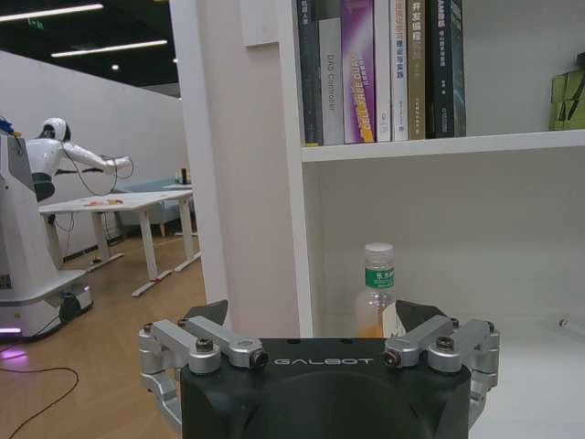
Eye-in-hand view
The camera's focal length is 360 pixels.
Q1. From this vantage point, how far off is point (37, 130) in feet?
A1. 11.6

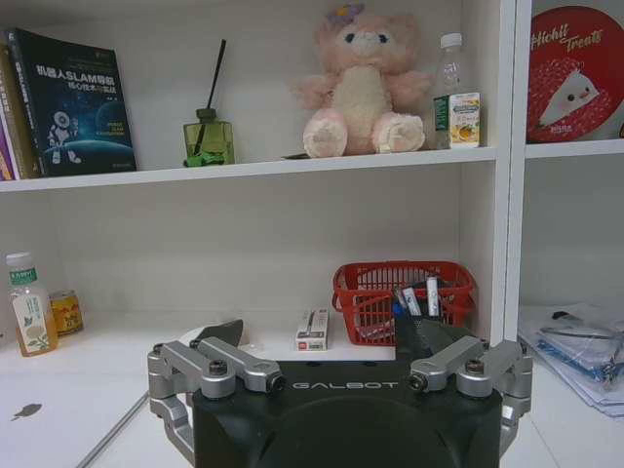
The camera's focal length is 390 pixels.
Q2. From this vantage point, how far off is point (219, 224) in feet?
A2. 3.0

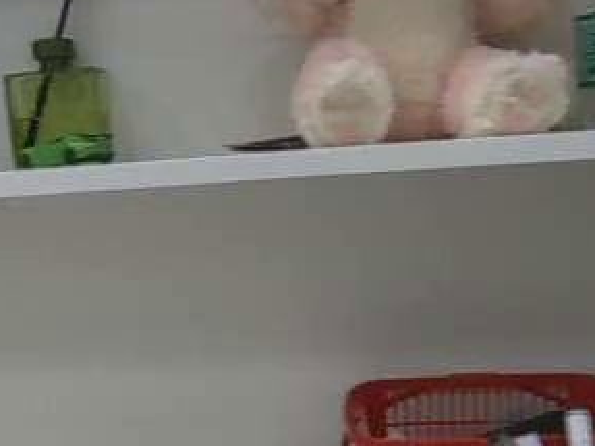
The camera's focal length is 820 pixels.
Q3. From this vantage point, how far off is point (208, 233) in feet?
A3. 2.8

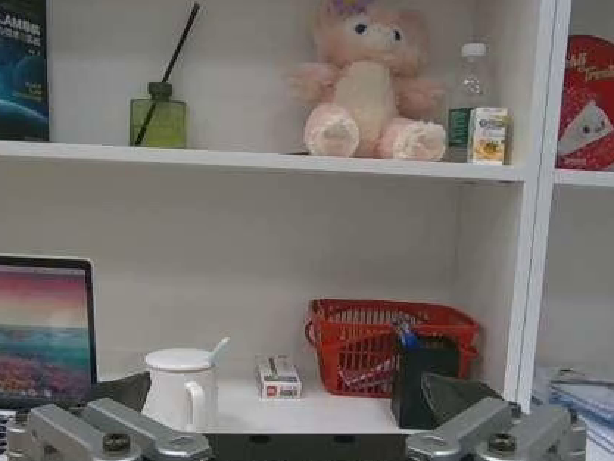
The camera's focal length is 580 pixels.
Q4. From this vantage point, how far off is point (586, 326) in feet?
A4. 2.8

